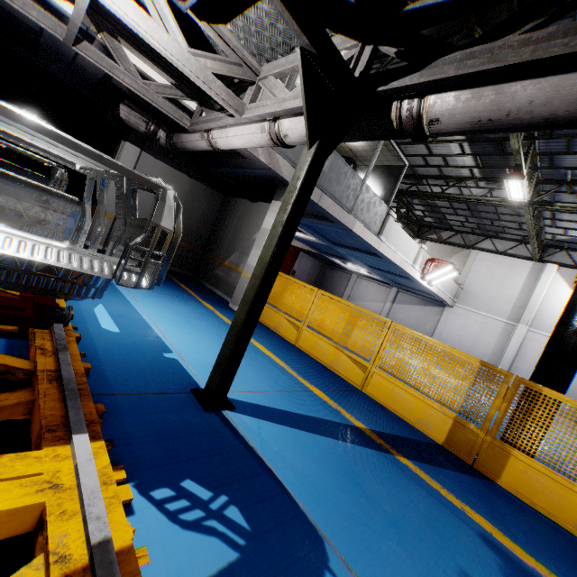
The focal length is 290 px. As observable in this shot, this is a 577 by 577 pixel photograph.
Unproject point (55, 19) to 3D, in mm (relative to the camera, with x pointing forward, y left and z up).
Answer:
(4531, 3660, 4227)

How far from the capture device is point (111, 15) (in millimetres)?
4473

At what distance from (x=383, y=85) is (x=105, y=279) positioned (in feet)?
10.8

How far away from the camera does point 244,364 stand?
4.46 metres

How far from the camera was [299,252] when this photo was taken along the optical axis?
25.5 m

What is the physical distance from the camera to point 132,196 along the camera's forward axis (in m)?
2.76

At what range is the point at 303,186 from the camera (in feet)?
9.37

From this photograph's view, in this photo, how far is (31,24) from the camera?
542cm

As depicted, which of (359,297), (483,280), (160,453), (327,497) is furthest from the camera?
(359,297)

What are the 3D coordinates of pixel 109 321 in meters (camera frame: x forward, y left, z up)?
(3.96, 2.45, -0.45)

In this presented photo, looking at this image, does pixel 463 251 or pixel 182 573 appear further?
pixel 463 251

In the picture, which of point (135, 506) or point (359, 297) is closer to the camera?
point (135, 506)

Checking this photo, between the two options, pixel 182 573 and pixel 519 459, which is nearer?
pixel 182 573

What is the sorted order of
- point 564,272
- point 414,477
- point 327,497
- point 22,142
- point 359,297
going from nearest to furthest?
1. point 327,497
2. point 414,477
3. point 22,142
4. point 564,272
5. point 359,297

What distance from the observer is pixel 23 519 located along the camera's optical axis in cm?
124

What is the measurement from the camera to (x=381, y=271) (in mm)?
17203

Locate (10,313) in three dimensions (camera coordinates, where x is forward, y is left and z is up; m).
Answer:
(2.31, 2.23, -0.20)

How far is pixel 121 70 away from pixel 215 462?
595cm

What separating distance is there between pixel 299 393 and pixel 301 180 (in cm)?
297

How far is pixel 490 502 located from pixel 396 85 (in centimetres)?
464

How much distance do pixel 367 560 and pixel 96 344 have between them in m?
3.19

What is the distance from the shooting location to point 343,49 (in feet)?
10.1

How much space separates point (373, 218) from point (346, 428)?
856 cm
